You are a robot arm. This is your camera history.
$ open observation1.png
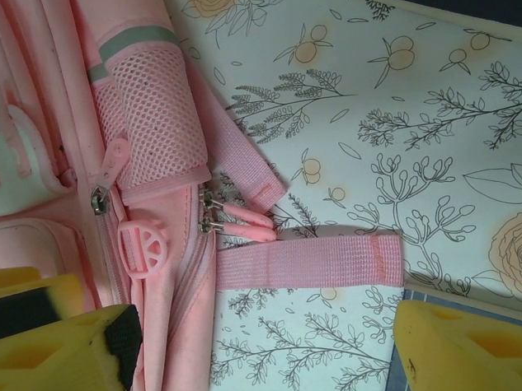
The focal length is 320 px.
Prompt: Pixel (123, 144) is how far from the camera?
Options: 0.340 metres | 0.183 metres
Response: 0.183 metres

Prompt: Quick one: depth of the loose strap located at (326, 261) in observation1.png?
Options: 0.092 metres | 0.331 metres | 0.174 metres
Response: 0.174 metres

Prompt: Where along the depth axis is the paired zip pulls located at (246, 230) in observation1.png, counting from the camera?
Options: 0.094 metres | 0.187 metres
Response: 0.187 metres

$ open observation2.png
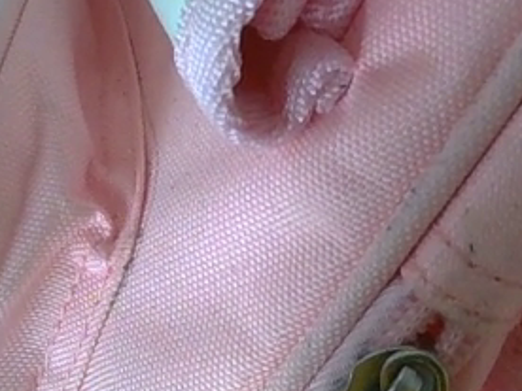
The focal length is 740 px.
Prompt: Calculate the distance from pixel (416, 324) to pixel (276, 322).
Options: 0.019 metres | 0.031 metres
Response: 0.019 metres

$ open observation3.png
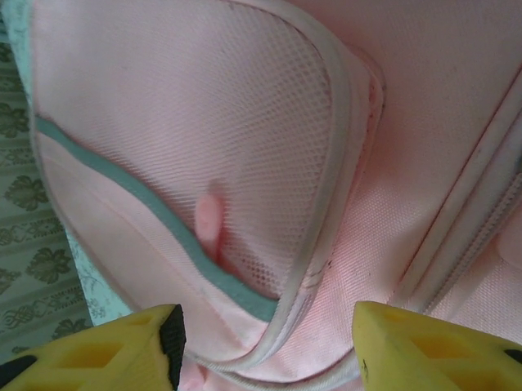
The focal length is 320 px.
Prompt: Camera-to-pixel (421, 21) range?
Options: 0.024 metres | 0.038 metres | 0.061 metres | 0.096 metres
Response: 0.096 metres

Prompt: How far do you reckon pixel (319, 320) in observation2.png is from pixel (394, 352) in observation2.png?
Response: 0.010 metres

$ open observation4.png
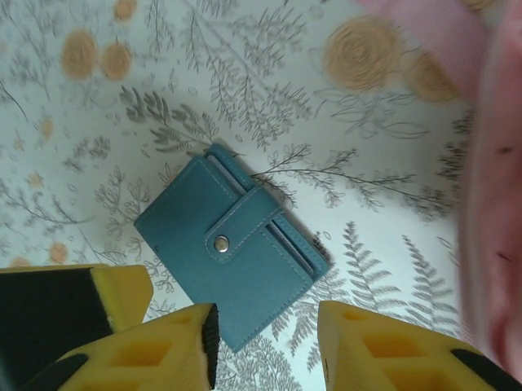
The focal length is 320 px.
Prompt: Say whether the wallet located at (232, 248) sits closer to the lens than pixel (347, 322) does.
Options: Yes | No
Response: No

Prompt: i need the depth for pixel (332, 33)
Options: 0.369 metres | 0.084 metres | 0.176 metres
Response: 0.176 metres

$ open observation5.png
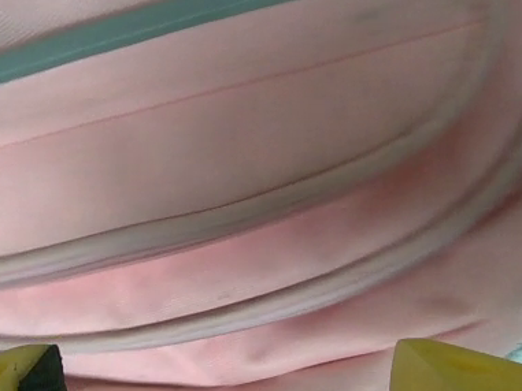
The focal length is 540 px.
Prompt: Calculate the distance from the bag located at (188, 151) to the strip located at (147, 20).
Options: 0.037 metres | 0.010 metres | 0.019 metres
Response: 0.037 metres

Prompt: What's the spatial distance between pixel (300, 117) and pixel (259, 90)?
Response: 0.013 metres

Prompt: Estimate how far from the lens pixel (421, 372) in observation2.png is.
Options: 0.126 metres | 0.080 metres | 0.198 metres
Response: 0.080 metres

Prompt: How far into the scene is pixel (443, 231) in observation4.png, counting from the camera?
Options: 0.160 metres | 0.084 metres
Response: 0.160 metres

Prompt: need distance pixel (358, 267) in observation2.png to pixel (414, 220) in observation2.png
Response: 0.009 metres

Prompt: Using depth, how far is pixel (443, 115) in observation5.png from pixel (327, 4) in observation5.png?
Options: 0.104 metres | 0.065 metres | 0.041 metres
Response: 0.041 metres

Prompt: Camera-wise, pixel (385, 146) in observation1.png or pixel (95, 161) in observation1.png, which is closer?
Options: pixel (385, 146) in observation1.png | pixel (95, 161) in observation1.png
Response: pixel (385, 146) in observation1.png

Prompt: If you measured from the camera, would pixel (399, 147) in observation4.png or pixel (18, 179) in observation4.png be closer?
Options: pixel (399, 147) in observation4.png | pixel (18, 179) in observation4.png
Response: pixel (399, 147) in observation4.png

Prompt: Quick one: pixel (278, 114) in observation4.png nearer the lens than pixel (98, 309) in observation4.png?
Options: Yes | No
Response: No

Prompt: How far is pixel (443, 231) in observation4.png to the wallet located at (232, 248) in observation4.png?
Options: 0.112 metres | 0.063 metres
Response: 0.112 metres

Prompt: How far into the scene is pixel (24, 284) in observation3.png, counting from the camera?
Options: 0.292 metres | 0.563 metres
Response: 0.563 metres

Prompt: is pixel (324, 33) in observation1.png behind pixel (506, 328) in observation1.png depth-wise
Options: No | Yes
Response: Yes

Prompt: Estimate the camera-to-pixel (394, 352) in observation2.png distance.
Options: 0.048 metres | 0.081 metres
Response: 0.081 metres

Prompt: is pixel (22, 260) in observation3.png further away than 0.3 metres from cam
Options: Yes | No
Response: Yes

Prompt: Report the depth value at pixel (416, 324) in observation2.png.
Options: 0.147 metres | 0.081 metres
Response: 0.081 metres

